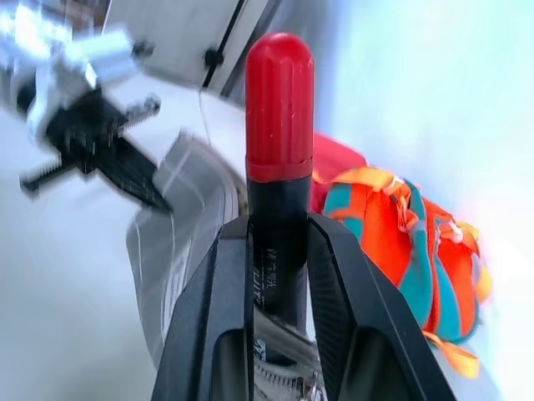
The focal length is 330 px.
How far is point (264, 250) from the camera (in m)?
0.094
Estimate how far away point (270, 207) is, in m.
0.089
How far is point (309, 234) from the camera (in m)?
0.092
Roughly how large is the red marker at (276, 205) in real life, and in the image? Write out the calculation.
True size ≈ 7.7 cm
Edges: (275, 315), (280, 34)
Size in pixels = √((280 − 275)² + (315 − 34)²) = 281 px
